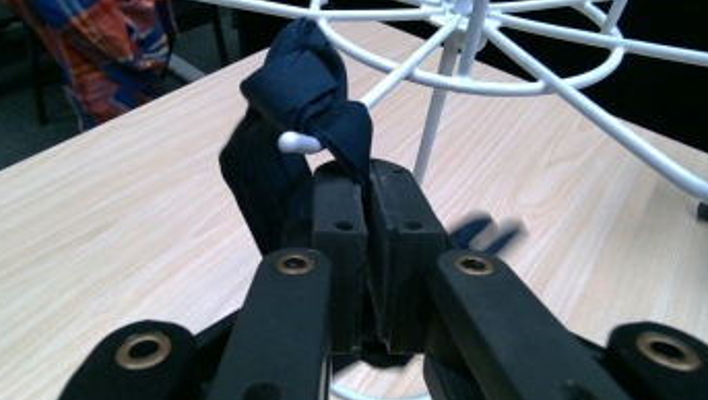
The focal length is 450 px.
1. Let me know the depth of the dark blue cloth @ (x=304, y=106). A rough figure will do. Don't use digits. If it isn't there, say 'can't see it'.
One hundred four millimetres.
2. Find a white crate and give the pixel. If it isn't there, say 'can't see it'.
can't see it
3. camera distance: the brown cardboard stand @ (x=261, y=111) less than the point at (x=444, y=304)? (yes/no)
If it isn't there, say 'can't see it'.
can't see it
